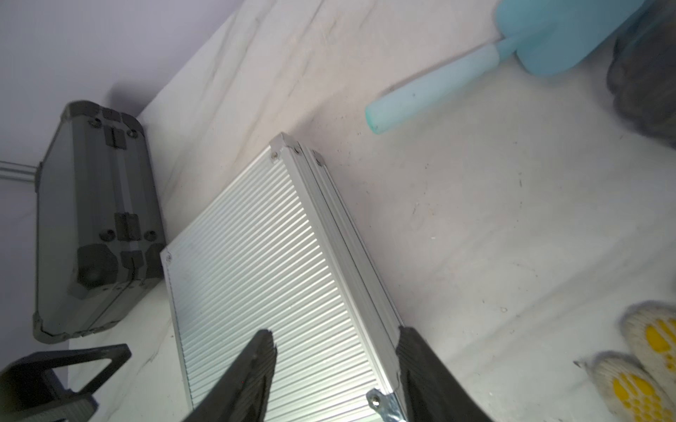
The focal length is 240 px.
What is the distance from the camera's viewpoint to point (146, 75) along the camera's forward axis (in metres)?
0.432

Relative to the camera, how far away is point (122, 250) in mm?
324

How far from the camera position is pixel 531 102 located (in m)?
0.174

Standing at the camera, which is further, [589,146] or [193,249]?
[193,249]

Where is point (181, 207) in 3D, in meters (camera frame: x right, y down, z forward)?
(-0.251, -0.006, 0.375)

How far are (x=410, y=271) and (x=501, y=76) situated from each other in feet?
0.520

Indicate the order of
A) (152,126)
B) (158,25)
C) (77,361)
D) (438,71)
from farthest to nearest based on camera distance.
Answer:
(152,126) → (158,25) → (77,361) → (438,71)

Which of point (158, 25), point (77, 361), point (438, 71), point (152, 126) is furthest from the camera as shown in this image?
point (152, 126)

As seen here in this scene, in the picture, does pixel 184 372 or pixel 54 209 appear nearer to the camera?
pixel 184 372

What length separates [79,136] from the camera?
36.7cm

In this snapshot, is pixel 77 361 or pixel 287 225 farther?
pixel 77 361

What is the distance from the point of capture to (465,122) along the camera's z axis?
0.635 feet

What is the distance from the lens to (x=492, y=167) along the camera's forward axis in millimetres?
182

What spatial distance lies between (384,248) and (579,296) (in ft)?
0.417

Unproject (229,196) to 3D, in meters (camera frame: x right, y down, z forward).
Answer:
(-0.107, -0.014, 0.231)

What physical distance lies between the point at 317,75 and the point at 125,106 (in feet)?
1.546

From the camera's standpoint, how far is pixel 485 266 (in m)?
0.177

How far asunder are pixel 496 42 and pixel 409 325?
0.216 m

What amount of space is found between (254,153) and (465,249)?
0.849ft

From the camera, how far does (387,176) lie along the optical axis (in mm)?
219

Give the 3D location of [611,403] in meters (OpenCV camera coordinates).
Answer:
(0.151, 0.099, 0.135)

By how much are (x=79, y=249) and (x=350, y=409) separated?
375 mm

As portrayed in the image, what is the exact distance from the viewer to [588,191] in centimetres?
15.5
